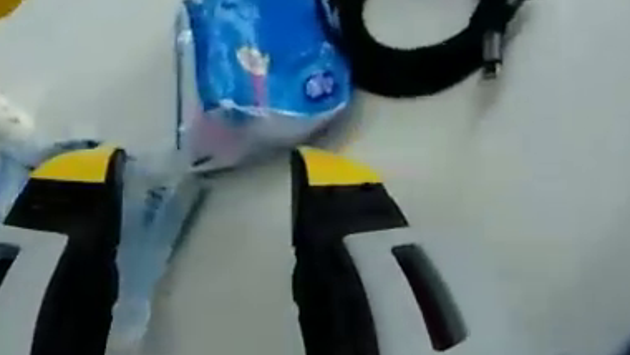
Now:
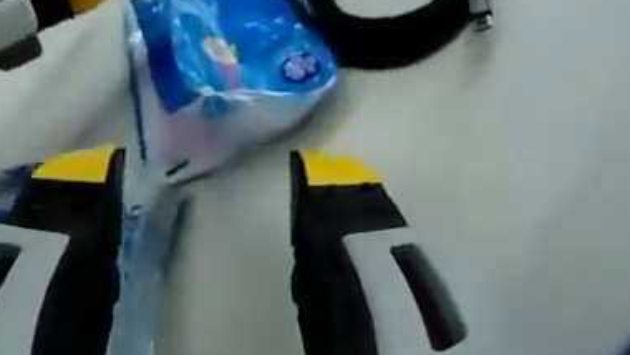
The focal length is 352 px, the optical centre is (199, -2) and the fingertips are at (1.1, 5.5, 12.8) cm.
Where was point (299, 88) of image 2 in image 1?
[312, 109]
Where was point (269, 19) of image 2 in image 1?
[304, 33]
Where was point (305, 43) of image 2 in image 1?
[328, 63]
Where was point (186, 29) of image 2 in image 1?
[224, 39]
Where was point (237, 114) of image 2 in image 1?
[254, 125]
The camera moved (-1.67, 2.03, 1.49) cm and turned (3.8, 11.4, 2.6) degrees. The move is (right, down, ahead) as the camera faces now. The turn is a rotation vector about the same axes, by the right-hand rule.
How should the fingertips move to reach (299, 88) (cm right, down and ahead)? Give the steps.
Match in image 1: (312, 109)
Lens distortion: too large to triangulate
Depth: about 13.3 cm
Right of the camera: about 4.0 cm
Down from the camera: about 3.6 cm
Offset = (right, down, depth) - fingertips = (4.0, 3.6, 13.3) - (1.1, 5.5, 12.8) = (2.9, -1.9, 0.5) cm
Between the fingers? no
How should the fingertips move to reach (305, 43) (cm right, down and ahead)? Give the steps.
Match in image 1: (328, 63)
Lens distortion: too large to triangulate
Depth: about 15.3 cm
Right of the camera: about 4.8 cm
Down from the camera: about 2.1 cm
Offset = (right, down, depth) - fingertips = (4.8, 2.1, 15.3) - (1.1, 5.5, 12.8) = (3.7, -3.4, 2.5) cm
Between the fingers? no
